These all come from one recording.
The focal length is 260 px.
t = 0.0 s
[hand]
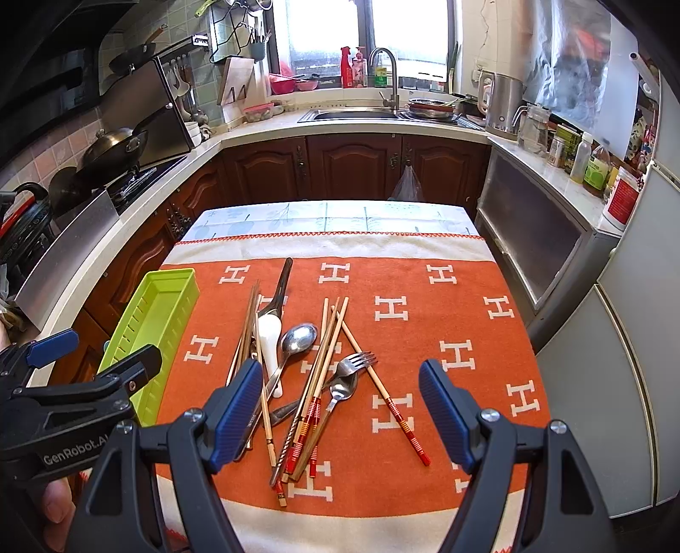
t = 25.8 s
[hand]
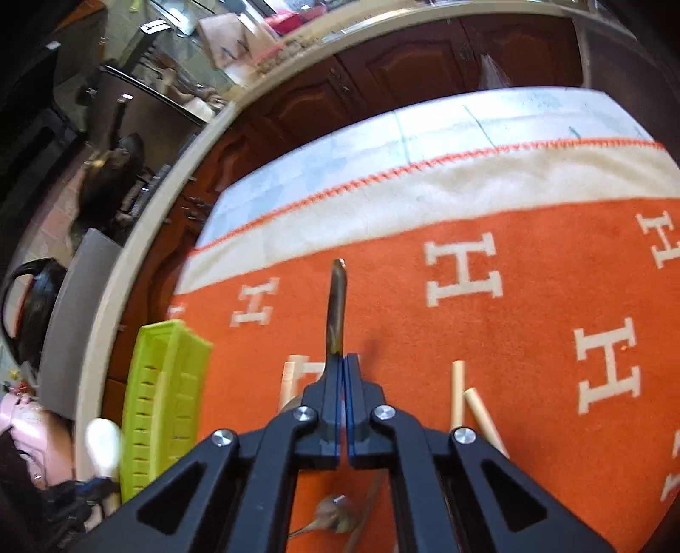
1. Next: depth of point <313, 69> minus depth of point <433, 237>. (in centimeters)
35.9 cm
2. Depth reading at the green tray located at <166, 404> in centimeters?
17.1 cm
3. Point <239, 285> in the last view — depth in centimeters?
25.2 cm
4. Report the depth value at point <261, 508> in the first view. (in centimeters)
18.9 cm
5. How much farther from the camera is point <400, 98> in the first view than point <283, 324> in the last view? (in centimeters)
89.7 cm
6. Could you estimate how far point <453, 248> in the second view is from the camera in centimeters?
15.2 cm
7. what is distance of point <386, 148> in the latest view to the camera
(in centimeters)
24.0 cm
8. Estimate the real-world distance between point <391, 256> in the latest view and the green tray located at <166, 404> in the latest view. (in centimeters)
22.0 cm
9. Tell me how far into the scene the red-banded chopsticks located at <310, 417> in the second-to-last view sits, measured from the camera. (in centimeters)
25.3 cm
